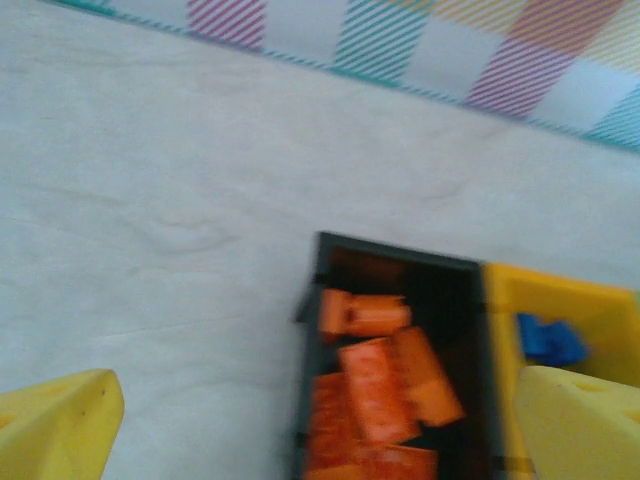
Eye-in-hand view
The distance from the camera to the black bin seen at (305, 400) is 21 cm.
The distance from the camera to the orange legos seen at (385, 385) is 26 cm.
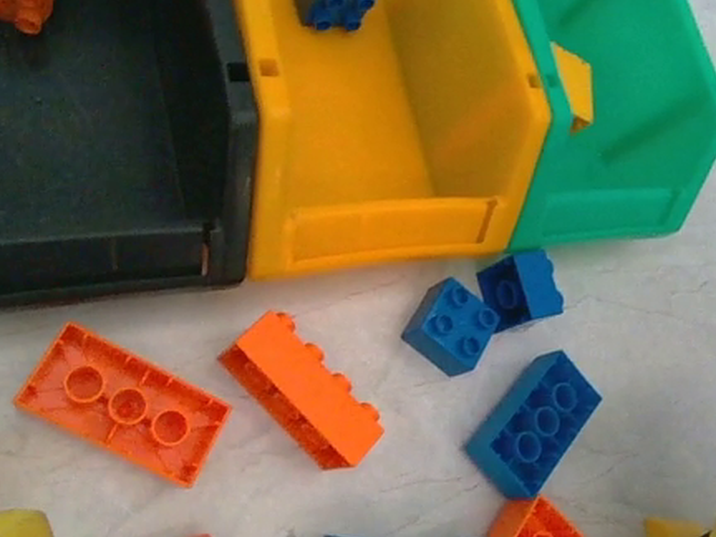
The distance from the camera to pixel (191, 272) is 23 cm.
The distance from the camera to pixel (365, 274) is 30 cm.
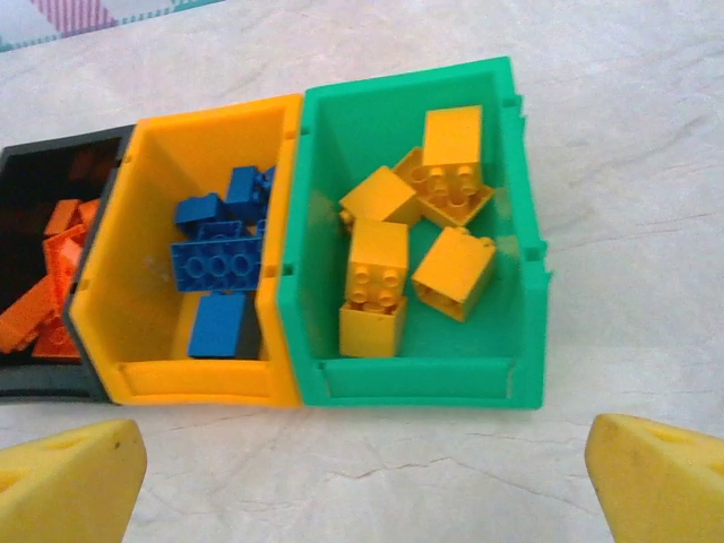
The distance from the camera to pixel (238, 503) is 25 cm.
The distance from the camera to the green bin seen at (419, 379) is 22 cm.
